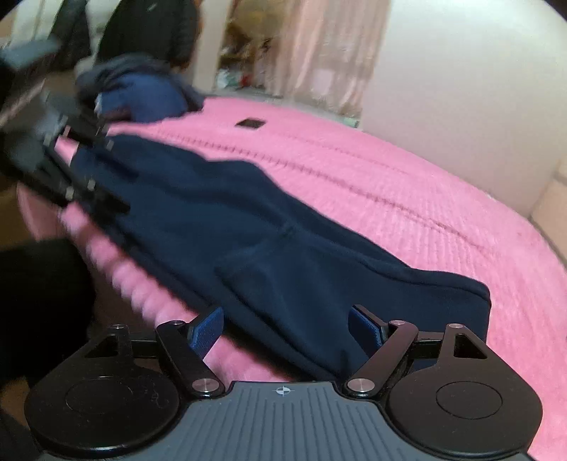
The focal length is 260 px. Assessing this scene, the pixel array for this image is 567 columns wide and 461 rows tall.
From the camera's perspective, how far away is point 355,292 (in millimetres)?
255

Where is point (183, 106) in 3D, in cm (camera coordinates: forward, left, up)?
(78.5, 35.7, 48.9)

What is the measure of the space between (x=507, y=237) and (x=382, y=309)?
0.666m

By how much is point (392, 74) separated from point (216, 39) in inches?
56.68

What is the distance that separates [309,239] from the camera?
0.311 meters

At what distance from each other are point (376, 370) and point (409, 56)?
1582mm

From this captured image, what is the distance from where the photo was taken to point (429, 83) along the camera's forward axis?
3.442ft

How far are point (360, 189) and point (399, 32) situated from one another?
1.248 m

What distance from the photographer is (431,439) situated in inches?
1.41

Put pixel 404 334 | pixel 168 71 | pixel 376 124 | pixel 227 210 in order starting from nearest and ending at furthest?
pixel 404 334 → pixel 227 210 → pixel 168 71 → pixel 376 124

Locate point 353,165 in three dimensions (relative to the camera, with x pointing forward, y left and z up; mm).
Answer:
(695, -190, 225)

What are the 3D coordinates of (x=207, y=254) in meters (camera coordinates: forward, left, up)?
(0.267, 0.081, -0.009)

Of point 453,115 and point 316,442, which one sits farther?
point 453,115

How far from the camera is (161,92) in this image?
2.253 ft

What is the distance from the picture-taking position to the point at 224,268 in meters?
0.249

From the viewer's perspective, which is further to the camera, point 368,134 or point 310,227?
point 368,134

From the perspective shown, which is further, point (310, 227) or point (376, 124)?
point (376, 124)

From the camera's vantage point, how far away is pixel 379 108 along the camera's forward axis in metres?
1.277

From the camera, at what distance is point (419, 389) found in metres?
0.052

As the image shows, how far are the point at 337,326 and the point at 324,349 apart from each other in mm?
26

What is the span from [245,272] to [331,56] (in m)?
2.281

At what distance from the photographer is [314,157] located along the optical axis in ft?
2.164

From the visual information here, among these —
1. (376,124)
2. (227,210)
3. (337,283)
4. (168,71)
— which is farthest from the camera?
(376,124)
